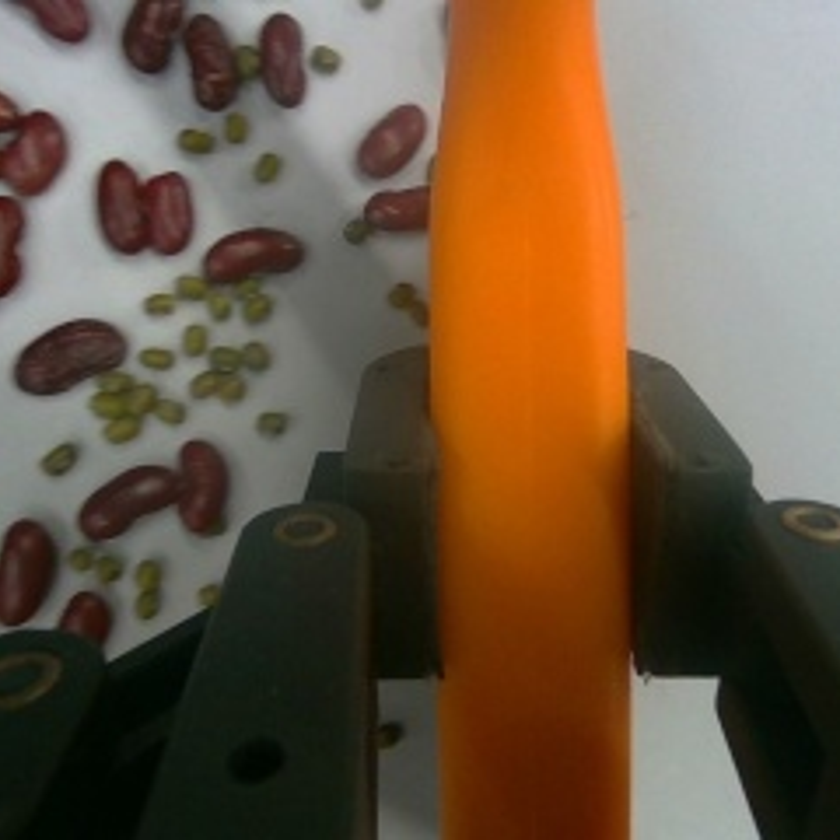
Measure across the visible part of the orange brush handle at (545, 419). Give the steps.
Actual size ≈ 1.7 cm
Edges: (435, 421), (624, 418)
Apparent size = √((624 − 435)² + (421 − 418)²) = 189 px
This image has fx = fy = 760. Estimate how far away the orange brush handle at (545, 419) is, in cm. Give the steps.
Depth = focal length × actual size ÷ apparent size = 760 × 1.7 ÷ 189 = 6.8 cm
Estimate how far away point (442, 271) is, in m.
0.070
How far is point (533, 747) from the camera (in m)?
0.069
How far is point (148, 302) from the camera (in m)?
0.125
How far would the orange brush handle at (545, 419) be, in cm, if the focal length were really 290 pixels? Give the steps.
Depth = focal length × actual size ÷ apparent size = 290 × 1.7 ÷ 189 = 2.6 cm
